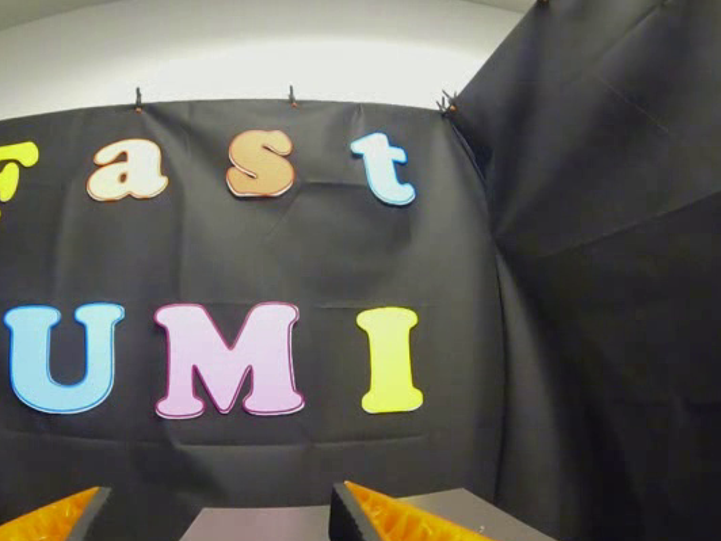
the depth at pixel (321,304)? (in cm)
Around 110.7cm.
how about pixel (148,86), is it farther than 300cm from the camera
Yes or no?
No.
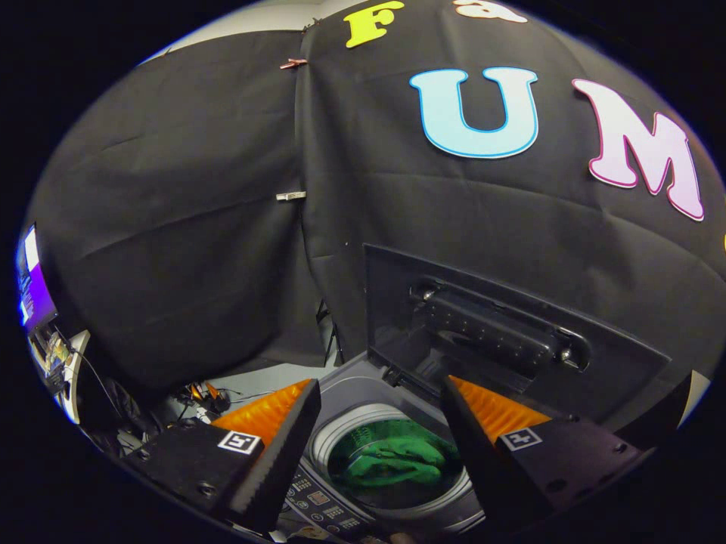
the depth at pixel (267,377)? (in cm)
Around 121.9cm.
how about pixel (549,255), is it farther than 30cm from the camera
Yes or no?
Yes.
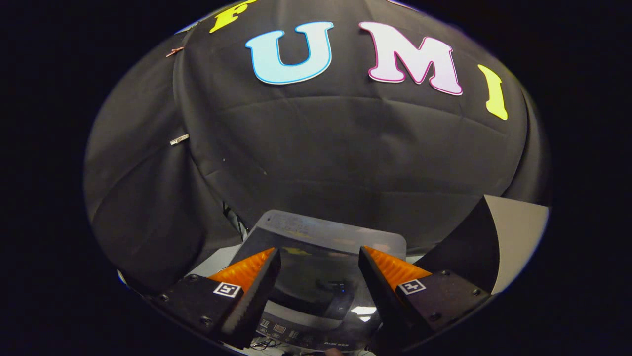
the depth at the black cloth wall located at (345,158)? (in cm)
Around 59.0cm.
how about pixel (213,142), is it farther than 35cm from the camera
Yes or no?
Yes.
